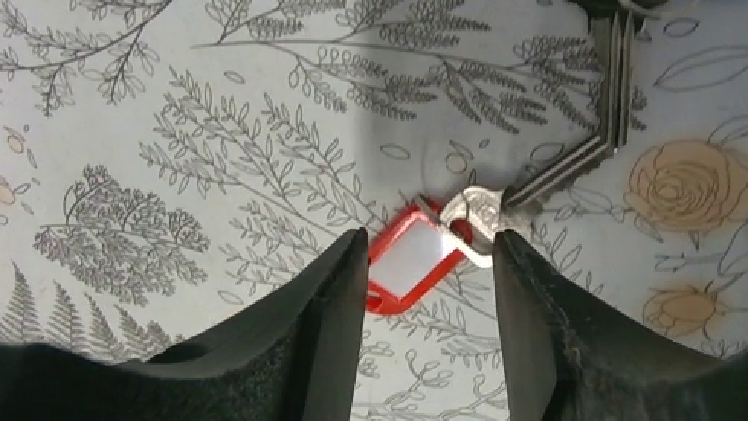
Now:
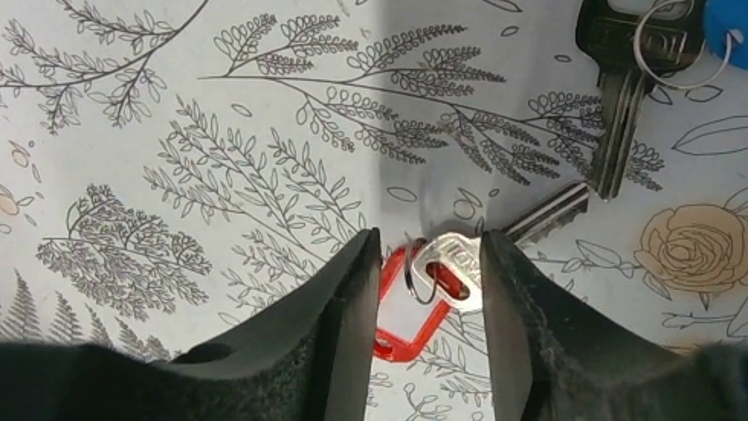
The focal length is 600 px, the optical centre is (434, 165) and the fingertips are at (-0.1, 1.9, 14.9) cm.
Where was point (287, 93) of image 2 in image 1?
[279, 57]
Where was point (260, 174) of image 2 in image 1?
[254, 142]
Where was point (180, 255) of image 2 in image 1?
[178, 233]
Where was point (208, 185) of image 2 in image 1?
[203, 157]
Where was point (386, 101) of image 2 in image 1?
[376, 57]
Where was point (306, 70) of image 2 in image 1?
[296, 32]
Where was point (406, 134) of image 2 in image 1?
[397, 90]
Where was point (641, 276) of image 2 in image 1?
[632, 219]
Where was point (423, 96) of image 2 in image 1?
[411, 50]
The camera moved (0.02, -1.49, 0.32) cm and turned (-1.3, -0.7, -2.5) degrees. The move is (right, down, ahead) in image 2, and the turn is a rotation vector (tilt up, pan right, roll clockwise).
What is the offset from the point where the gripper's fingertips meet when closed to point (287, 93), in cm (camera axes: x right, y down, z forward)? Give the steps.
Match in image 1: (279, 57)
Lens distortion: small
Without the rotation = (279, 57) rotated by (1.3, 0.7, 2.5) degrees = (291, 37)
Disparity in y = 37 - 93 = -56 px
Pixels from centre = 37 - 165 = -128 px
Depth = (focal length * move down - pixels from centre * move ahead) / disparity = (600 * (-1.49) - (-128) * 0.32) / (-56) = (-894 - (-40.96)) / (-56) = -853.04 / (-56) = 15.2 cm
Right of the camera = (x - centre x) * depth / focal length = (287 - 434) * 15.2 / 600 = -3.7 cm
Down from the camera = (y - centre y) * depth / focal length = (93 - 165) * 15.2 / 600 = -1.8 cm
From the fingertips = (right, down, depth) - fingertips = (-3.7, -1.8, 15.2) - (-0.1, 1.9, 14.9) = (-3.6, -3.7, 0.3) cm
Would closing now pinch that exact spot? no
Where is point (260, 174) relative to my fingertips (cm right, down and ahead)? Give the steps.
Match in image 1: (254, 142)
Lens distortion: small
Without the rotation = (254, 142) rotated by (1.3, 0.7, 2.5) degrees = (263, 121)
Disparity in y = 121 - 174 = -53 px
Pixels from centre = 121 - 165 = -44 px
Depth = (focal length * move down - pixels from centre * move ahead) / disparity = (600 * (-1.49) - (-44) * 0.32) / (-53) = (-894 - (-14.08)) / (-53) = -879.92 / (-53) = 16.6 cm
Right of the camera = (x - centre x) * depth / focal length = (260 - 434) * 16.6 / 600 = -4.8 cm
Down from the camera = (y - centre y) * depth / focal length = (174 - 165) * 16.6 / 600 = 0.2 cm
From the fingertips = (right, down, depth) - fingertips = (-4.8, 0.2, 16.6) - (-0.1, 1.9, 14.9) = (-4.7, -1.7, 1.7) cm
Would closing now pinch that exact spot? no
